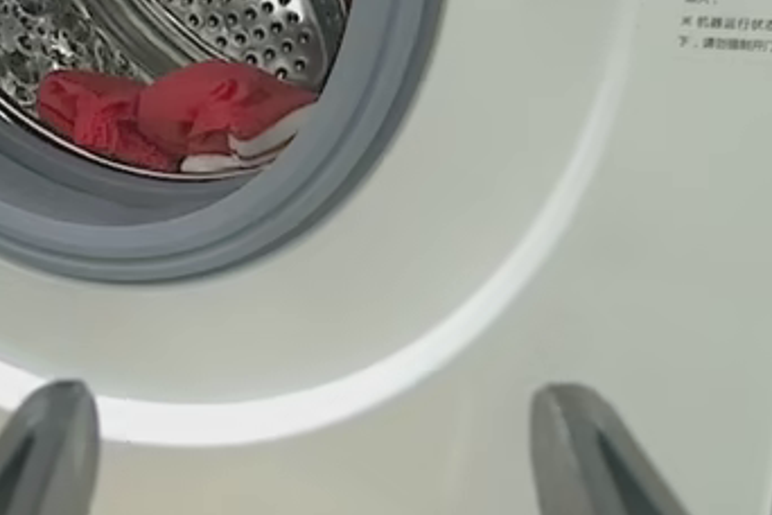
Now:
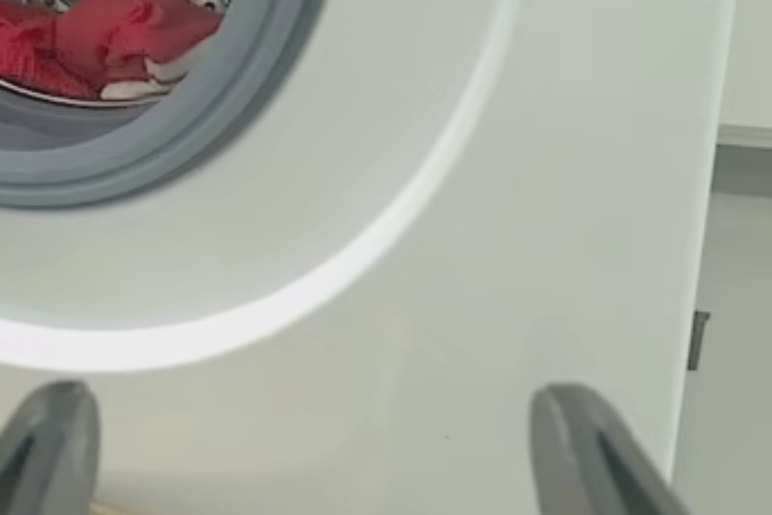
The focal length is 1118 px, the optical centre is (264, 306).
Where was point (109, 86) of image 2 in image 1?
[190, 159]
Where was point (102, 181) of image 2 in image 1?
[189, 257]
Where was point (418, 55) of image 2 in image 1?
[513, 145]
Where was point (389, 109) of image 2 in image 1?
[480, 197]
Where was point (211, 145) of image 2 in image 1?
[297, 226]
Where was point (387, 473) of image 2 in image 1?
out of view
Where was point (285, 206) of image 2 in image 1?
[370, 288]
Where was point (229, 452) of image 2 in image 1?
out of view
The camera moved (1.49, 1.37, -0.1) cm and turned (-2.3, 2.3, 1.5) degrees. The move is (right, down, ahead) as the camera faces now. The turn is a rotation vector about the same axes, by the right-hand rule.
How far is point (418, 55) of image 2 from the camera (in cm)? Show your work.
Same point in image 1: (513, 145)
Lens distortion: small
Corrected for the turn = (513, 145) rotated by (2.3, -2.3, -1.5) degrees = (463, 94)
Disparity in x = 463 - 418 = 45 px
Pixels from centre = 463 - 264 = 199 px
Depth = (focal length × move right - pixels from centre × move ahead) / disparity = (1118 × 1.49 - 199 × (-0.1)) / 45 = (1665.82 - (-19.9)) / 45 = 1685.72 / 45 = 37.5 cm
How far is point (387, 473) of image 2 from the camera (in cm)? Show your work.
Same point in image 1: out of view, so can't triangulate
Depth ≈ 46.7 cm
